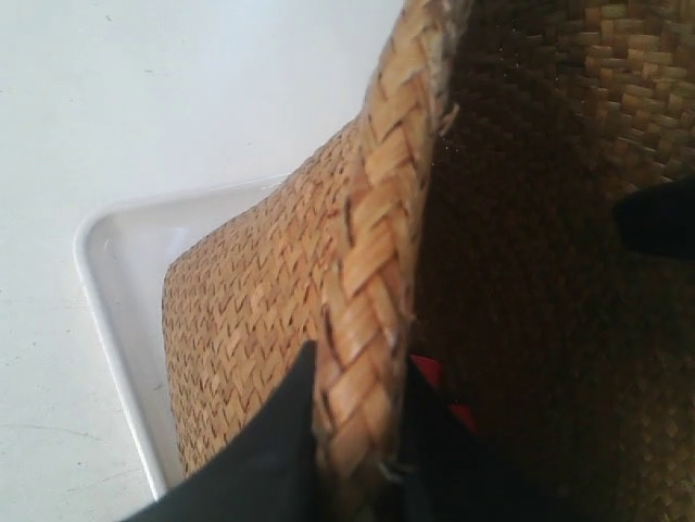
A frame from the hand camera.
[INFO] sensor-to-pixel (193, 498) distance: 2.5 inches
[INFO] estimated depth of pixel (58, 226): 13.0 inches
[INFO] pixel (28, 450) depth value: 10.8 inches
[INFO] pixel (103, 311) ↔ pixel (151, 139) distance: 5.3 inches
